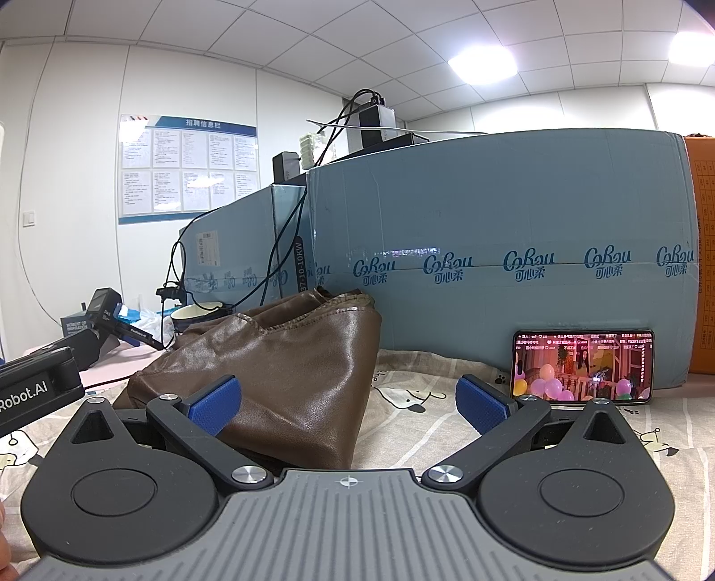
camera range to the patterned sheet at <429, 416>	28.2 centimetres
farther object (the point at <340, 98> | the lit phone at <583, 367>)	the point at <340, 98>
the point at <428, 19> camera range	170.6 centimetres
farther one between the point at <440, 191> and the point at <115, 232>	the point at <115, 232>
distance the blue cartons at <514, 232> to the patterned sheet at <429, 416>	19.5 centimetres
farther one between the brown leather garment at <286, 376> and the point at <494, 206>	the point at <494, 206>
